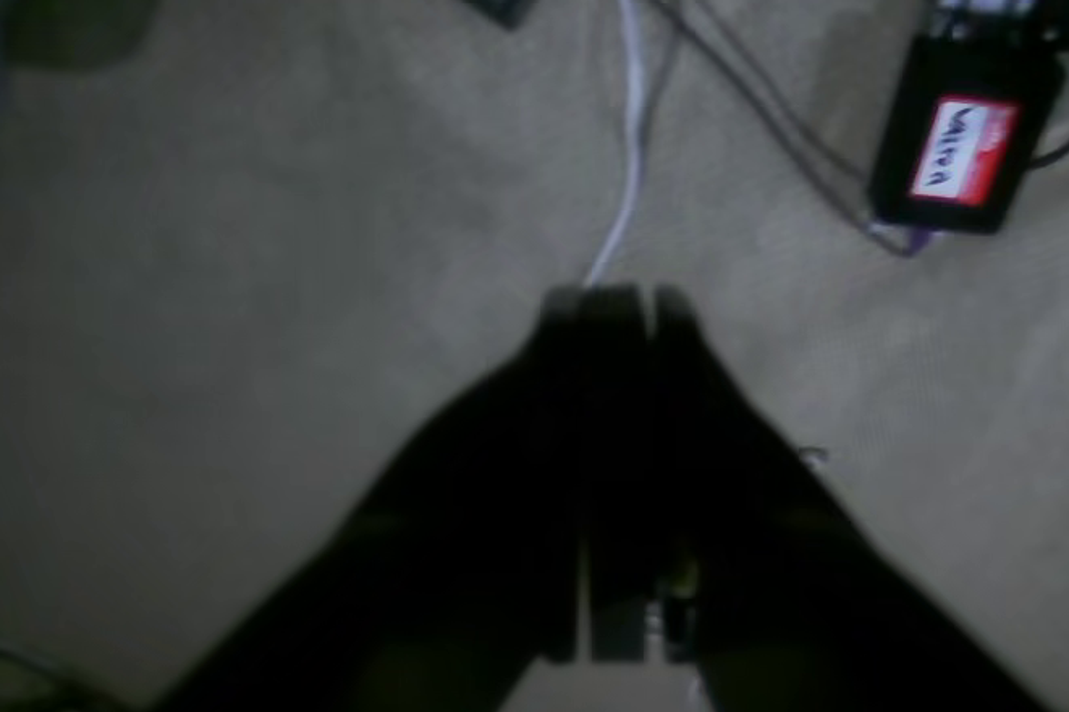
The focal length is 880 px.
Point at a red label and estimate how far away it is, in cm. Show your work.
Pixel: (969, 148)
Opposite edges: (944, 203), (981, 97)
Size in pixels = sqrt((981 - 944)^2 + (203 - 97)^2) = 112 px
Actual size ≈ 7.1 cm
Depth = focal length * actual size / size in pixels = 880 * 7.1 / 112 = 55.8 cm
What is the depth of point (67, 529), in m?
0.937
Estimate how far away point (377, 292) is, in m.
0.704
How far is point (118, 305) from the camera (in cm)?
73.4
